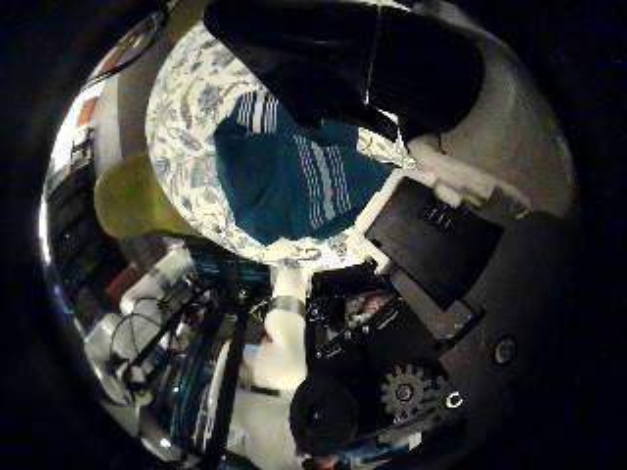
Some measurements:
Camera distance of the surface at [347, 304]? No need to be exact. Say it as you would aloud.
Answer:
One hundred forty centimetres
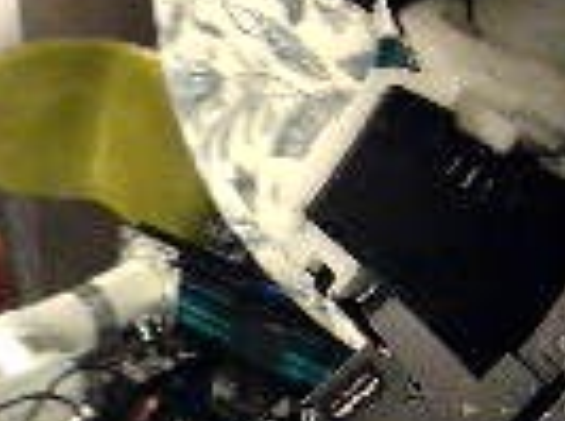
Camera distance of the surface at [150, 248]? No need to be exact. Say it as you would aloud.
Answer:
Fifty-five centimetres
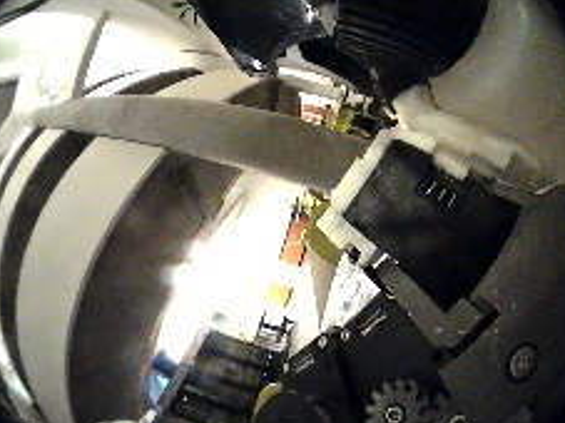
Camera distance of the surface at [195, 80]? No need to be exact. Say it as you would aloud.
Answer:
Two hundred seventy-five centimetres
